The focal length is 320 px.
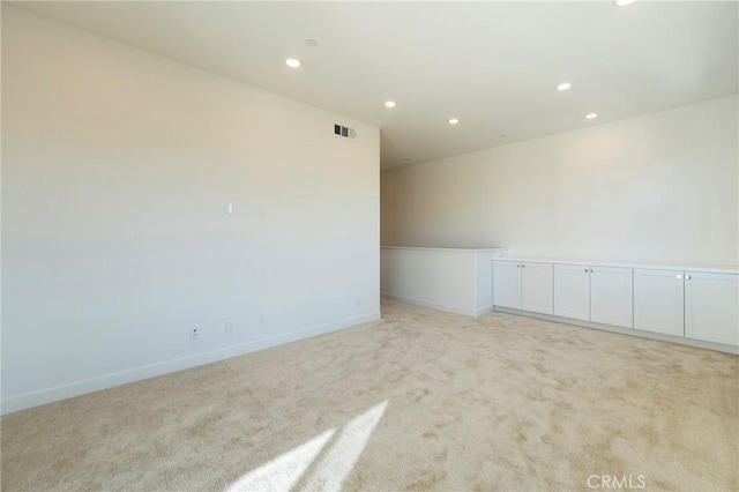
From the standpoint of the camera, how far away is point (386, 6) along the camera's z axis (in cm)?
229

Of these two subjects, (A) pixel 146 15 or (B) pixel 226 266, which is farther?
(B) pixel 226 266

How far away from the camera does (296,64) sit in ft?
9.96

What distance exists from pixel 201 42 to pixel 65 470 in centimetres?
315

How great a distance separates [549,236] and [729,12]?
3.19m

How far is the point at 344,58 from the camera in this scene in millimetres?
2953

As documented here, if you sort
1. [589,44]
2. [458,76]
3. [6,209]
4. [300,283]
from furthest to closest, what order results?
[300,283]
[458,76]
[589,44]
[6,209]

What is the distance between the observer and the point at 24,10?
236 cm

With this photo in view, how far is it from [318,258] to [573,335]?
3380 mm

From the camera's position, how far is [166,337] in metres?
2.98

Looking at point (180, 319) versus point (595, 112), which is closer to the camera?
point (180, 319)

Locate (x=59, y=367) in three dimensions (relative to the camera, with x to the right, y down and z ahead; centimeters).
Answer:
(-244, 96, 250)

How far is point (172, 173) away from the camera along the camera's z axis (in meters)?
3.01

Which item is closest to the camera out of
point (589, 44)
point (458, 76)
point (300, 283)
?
point (589, 44)

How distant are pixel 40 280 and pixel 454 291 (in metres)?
4.81

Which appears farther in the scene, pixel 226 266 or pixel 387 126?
pixel 387 126

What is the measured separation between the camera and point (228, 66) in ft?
10.2

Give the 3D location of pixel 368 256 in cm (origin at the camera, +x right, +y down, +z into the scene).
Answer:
(-1, 16, 472)

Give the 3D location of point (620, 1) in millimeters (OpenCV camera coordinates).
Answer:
(1765, -1716, 2230)

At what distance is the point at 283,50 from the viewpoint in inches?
111

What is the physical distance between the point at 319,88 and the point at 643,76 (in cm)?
338

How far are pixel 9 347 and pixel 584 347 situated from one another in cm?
524

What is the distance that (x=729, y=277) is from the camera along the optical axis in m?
3.34
